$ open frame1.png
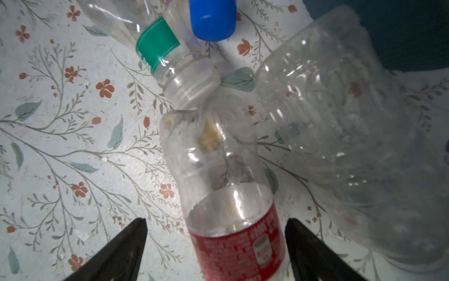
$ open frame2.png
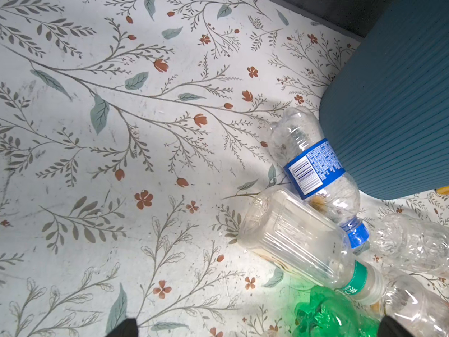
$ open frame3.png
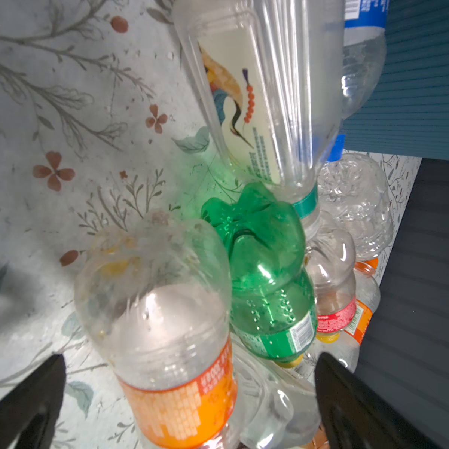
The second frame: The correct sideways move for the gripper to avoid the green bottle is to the left.
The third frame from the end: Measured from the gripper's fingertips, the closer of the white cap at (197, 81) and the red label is the red label.
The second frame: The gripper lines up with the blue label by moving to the right.
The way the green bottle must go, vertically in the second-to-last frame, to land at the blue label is up.
